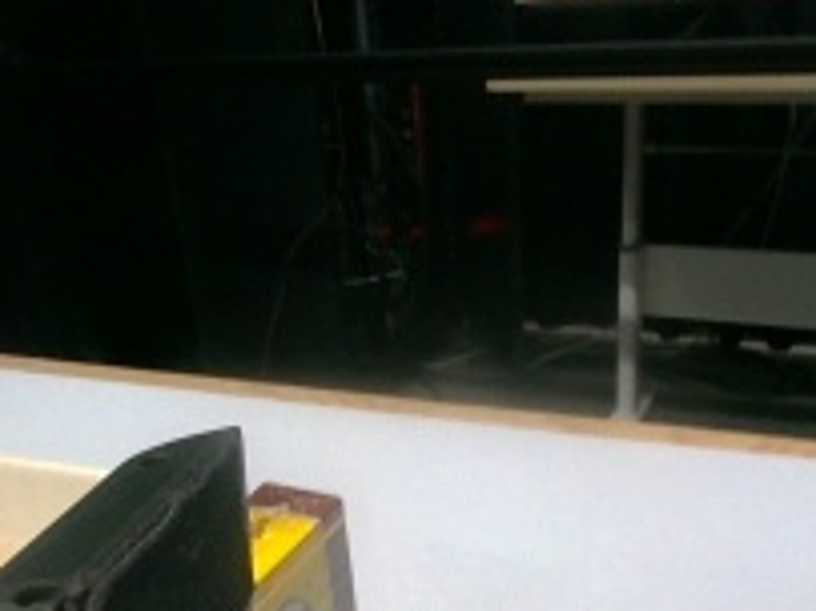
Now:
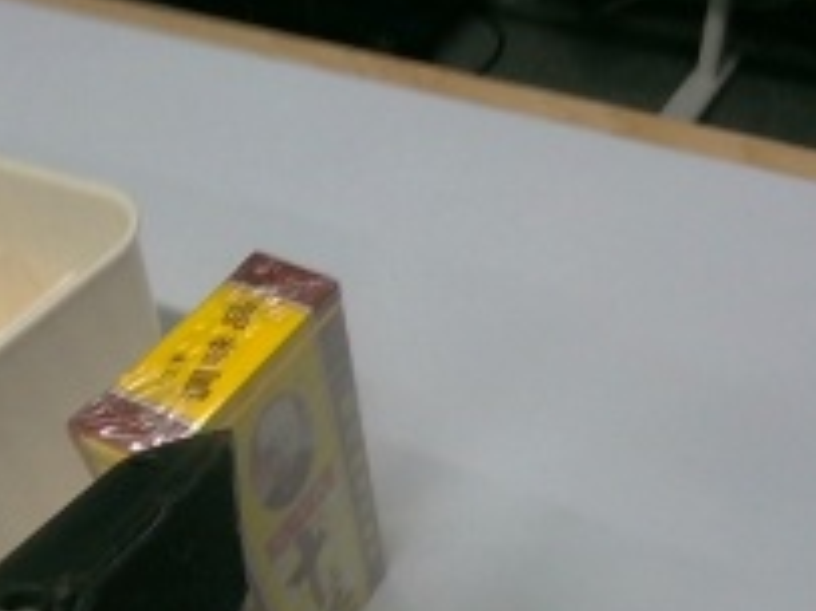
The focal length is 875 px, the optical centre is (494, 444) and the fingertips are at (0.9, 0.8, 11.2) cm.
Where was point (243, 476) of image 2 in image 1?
out of view
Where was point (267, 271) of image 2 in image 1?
[278, 495]
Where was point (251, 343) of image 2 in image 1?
[267, 546]
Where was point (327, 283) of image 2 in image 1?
[332, 501]
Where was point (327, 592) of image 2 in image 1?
out of view
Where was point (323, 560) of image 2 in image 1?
out of view
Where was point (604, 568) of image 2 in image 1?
out of view
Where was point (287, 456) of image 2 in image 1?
out of view
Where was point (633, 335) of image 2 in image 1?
[601, 590]
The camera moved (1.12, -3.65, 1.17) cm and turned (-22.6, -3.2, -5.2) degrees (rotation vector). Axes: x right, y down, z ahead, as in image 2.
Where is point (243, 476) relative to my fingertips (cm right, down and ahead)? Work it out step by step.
Match in image 1: out of view, so can't triangulate
Depth ≈ 18.0 cm
Right of the camera = (x - centre x) × depth / focal length = (243 - 494) × 18.0 / 875 = -5.2 cm
Down from the camera = (y - centre y) × depth / focal length = (476 - 444) × 18.0 / 875 = 0.7 cm
From the fingertips = (right, down, depth) - fingertips = (-5.2, 0.7, 18.0) - (0.9, 0.8, 11.2) = (-6.1, -0.1, 6.8) cm
If I closed now, would that point be between the fingertips? no
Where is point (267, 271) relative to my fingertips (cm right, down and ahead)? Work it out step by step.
Match in image 1: (278, 495)
Lens distortion: small
With the camera's turn undone = (278, 495) rotated by (22.6, 3.2, 5.2) degrees = (331, 121)
Shift in y = 121 - 271 = -150 px
Pixels from centre = 121 - 444 = -323 px
Depth = (focal length × move down - pixels from centre × move ahead) / shift = (875 × (-3.65) - (-323) × 1.17) / (-150) = (-3193.75 - (-377.91)) / (-150) = -2815.84 / (-150) = 18.8 cm
Right of the camera = (x - centre x) × depth / focal length = (267 - 494) × 18.8 / 875 = -4.9 cm
Down from the camera = (y - centre y) × depth / focal length = (271 - 444) × 18.8 / 875 = -3.7 cm
From the fingertips = (right, down, depth) - fingertips = (-4.9, -3.7, 18.8) - (0.9, 0.8, 11.2) = (-5.8, -4.5, 7.6) cm
If I closed now, would that point be between the fingertips? no
